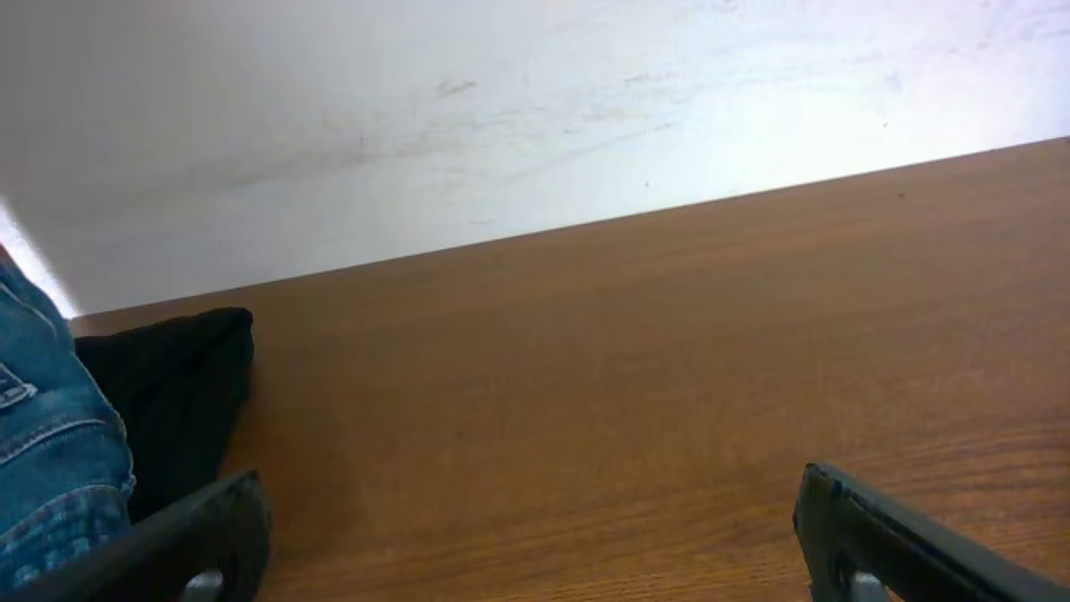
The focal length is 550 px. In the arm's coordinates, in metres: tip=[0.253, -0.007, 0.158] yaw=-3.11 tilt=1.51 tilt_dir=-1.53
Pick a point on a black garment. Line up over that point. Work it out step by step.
Black garment: pixel (169, 393)
Going straight down, the gripper lands: below the picture
Gap right in the picture ≈ -0.268 m
Gap up in the picture ≈ 0.217 m
Picture right, in the arm's axes = (cos(yaw), sin(yaw)) = (cos(-3.11), sin(-3.11)) = (-1.000, -0.032)
Picture up, in the arm's axes = (-sin(yaw), cos(yaw)) = (0.032, -1.000)
Move = gap right × picture right + gap up × picture up = -0.268 × (-1.000, -0.032) + 0.217 × (0.032, -1.000) = (0.275, -0.208) m
New position = tip + move = (0.253, -0.007) + (0.275, -0.208) = (0.528, -0.215) m
Length of the move = √(0.275² + (-0.208)²) = 0.345 m
Lined up to begin with (within 0.02 m)? 0.345 ≥ 0.02, so no
